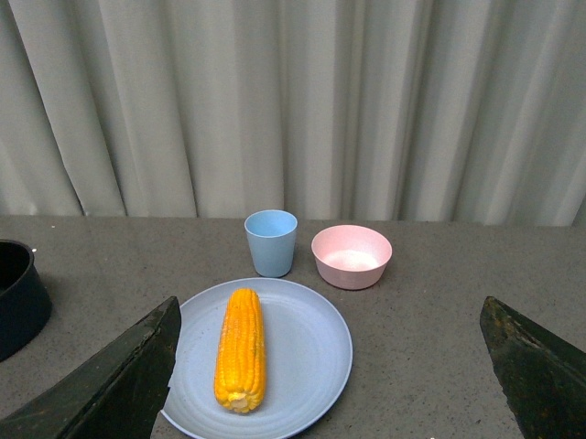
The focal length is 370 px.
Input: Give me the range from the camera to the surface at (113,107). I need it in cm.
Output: It's 62.4 cm away.
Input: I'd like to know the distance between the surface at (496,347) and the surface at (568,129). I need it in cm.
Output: 69.3 cm or so.
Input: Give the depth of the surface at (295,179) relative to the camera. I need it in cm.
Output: 69.3 cm or so.
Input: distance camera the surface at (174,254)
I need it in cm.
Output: I'd estimate 60.5 cm.
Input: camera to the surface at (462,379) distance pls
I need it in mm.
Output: It's about 398 mm away.
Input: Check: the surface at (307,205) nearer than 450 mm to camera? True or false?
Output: False.
